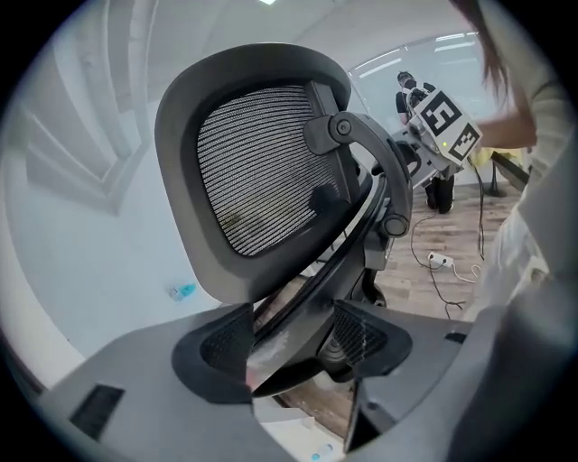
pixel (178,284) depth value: 87.2 centimeters
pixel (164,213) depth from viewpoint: 84.0 centimeters
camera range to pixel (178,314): 66.8 centimeters
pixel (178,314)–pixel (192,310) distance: 16.2 centimeters
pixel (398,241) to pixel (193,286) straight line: 203.5 centimeters
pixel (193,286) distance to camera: 93.6 centimeters
